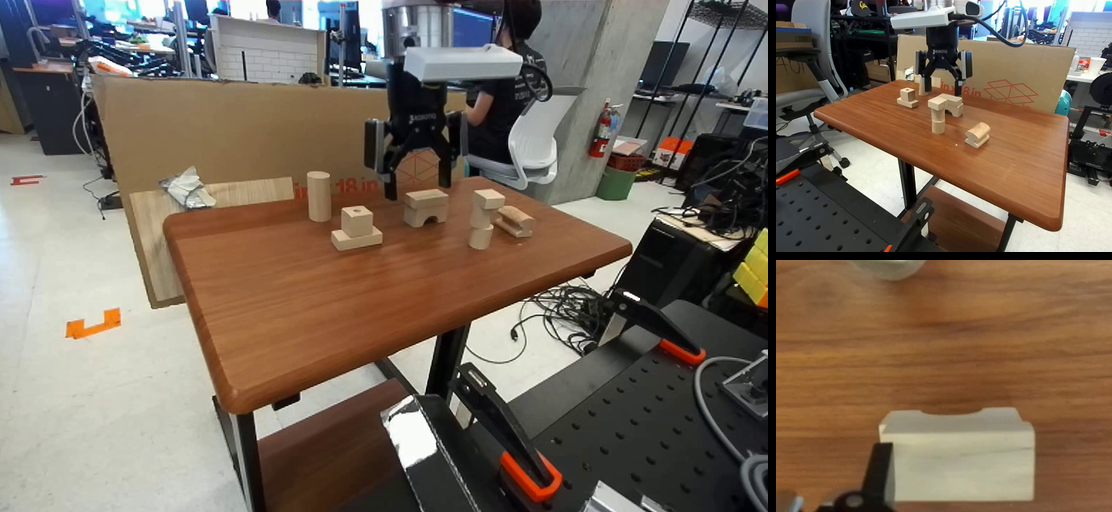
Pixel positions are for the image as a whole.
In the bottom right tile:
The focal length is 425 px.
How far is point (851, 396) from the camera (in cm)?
21.3
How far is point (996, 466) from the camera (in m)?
0.172
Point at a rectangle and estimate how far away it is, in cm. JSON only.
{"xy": [966, 469], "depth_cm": 17.3}
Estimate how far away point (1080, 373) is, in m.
0.200
